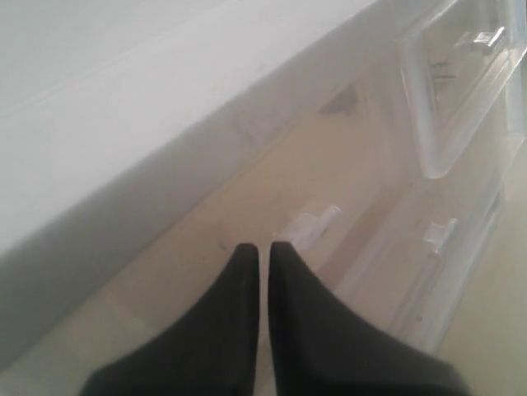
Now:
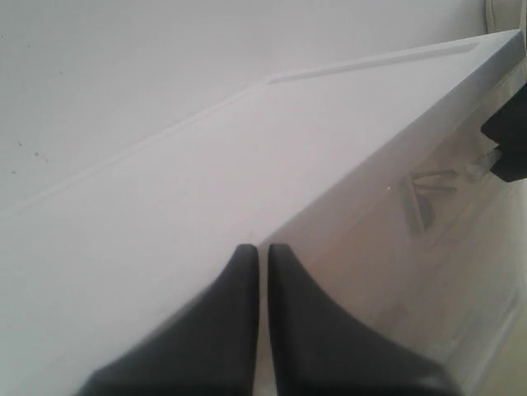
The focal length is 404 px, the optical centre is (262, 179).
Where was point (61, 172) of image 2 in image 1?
out of view
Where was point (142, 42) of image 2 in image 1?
out of view
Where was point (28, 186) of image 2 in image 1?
out of view
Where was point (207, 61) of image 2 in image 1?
out of view
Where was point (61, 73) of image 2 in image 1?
out of view
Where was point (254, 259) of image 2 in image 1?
on the gripper
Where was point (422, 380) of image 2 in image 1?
on the gripper
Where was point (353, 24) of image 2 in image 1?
out of view
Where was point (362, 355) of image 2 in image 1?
on the gripper
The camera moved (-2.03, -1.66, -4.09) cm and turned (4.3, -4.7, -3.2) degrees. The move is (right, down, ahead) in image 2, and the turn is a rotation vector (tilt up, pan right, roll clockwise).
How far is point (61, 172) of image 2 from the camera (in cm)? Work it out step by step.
Same point in image 1: out of view, so can't triangulate
Depth ~ 30.4 cm
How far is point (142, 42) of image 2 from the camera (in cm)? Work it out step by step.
Same point in image 1: out of view, so can't triangulate
Depth ~ 33.2 cm
